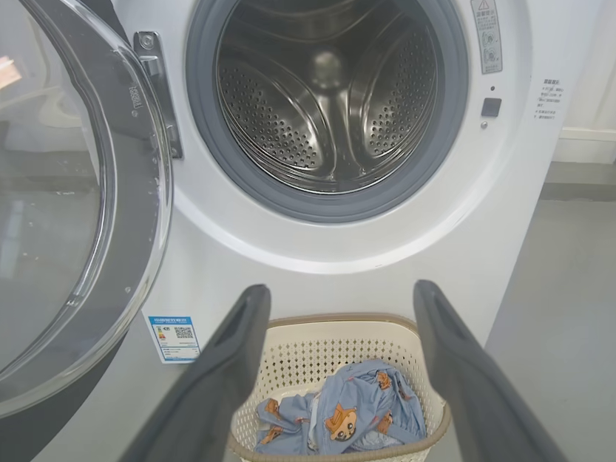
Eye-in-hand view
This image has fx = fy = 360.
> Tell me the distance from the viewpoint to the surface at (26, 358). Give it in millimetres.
approximately 246 millimetres
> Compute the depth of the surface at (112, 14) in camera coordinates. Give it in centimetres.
approximately 34.4 centimetres
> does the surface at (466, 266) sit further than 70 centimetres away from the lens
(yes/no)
no
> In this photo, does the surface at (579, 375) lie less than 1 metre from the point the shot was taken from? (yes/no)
yes
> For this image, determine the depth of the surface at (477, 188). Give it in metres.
approximately 0.475 metres
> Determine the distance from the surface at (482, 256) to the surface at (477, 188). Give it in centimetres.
approximately 11.0 centimetres
